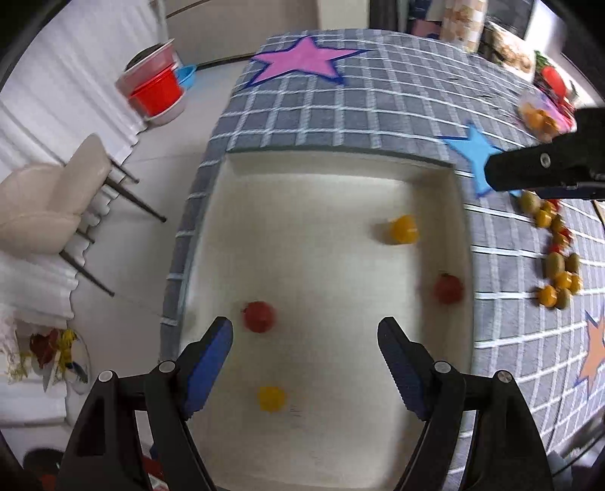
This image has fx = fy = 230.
(1) To get to the red tomato at 259,314 in this view, which way must the fruit at 448,287 slide, left or right? Return JSON.
Solution: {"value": "left"}
(2) Along the horizontal axis of the image, is the blue star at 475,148 left or right of the white tray at 293,229? Return JSON.
Solution: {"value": "right"}
(3) The fruit at 448,287 is the target. Which way does the red container at 158,93 have to move in the image to reach it, right or left? Return JSON.
Solution: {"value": "right"}
(4) From the camera's point of view, does the red container at 158,93 need to move closer or farther to get to the red tomato at 259,314? Return JSON.
Solution: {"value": "closer"}
(5) Tell me whether the fruit at 448,287 has to head closer to the camera or farther from the camera to reach the red container at 158,93. Return JSON.
Solution: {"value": "farther"}
